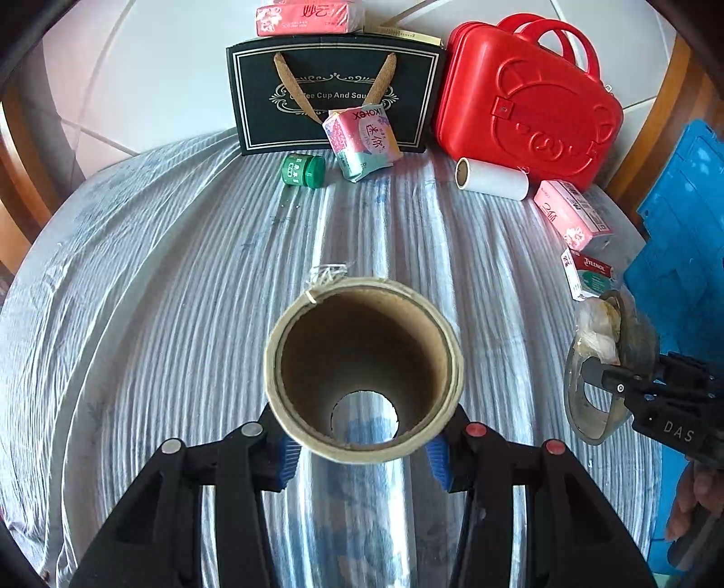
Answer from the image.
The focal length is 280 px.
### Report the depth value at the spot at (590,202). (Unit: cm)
40.2 centimeters

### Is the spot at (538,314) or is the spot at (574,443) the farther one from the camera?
the spot at (538,314)

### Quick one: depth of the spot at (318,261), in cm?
25.8 centimeters

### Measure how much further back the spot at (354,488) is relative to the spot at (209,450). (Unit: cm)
9.7 centimeters

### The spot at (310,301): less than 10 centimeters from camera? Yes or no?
yes

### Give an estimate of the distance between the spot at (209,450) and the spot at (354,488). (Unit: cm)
13.5 centimeters

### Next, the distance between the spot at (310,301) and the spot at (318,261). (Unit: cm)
19.6 centimeters

